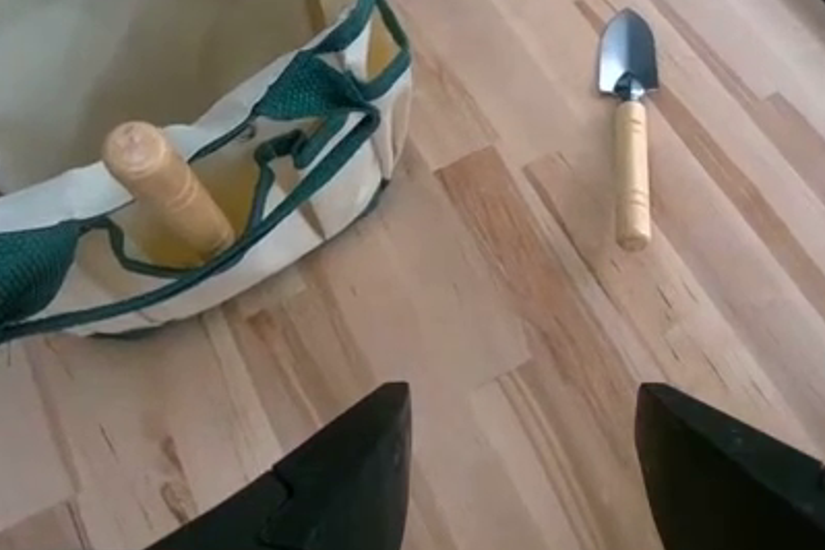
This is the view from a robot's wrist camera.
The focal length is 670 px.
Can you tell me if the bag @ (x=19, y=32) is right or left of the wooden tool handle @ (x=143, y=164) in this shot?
left
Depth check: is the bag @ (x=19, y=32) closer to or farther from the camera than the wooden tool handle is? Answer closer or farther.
farther
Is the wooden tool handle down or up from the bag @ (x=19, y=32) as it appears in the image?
down
